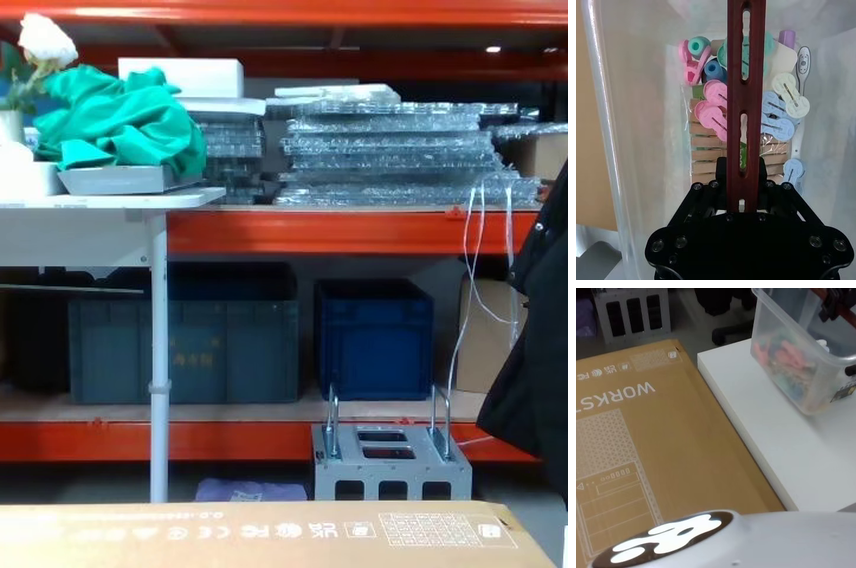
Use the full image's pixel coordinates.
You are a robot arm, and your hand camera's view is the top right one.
How much distance separates the camera from point (x=576, y=83)? I need it in cm.

About 45.7 cm.

What depth would a depth sensor at the camera report for point (x=824, y=265)? I need it in cm.

The camera is 9.7 cm from point (x=824, y=265).

How far into the scene is point (x=584, y=214), counting from the camera? I need it in cm.

53.9 cm.

If you measured straight from point (x=601, y=158) to point (x=590, y=109) with a ruler, what would you get? I need it in cm.

My estimate is 10.5 cm.

Kindly provide the distance between point (x=657, y=255) and point (x=576, y=83). I need it in cm.

Just about 46.1 cm.

How much distance separates the camera from point (x=610, y=221)? I need it in cm.

Its depth is about 52.8 cm.

How far back from the lens is point (x=657, y=255)? I need it in cm.

I'd say 10.5 cm.

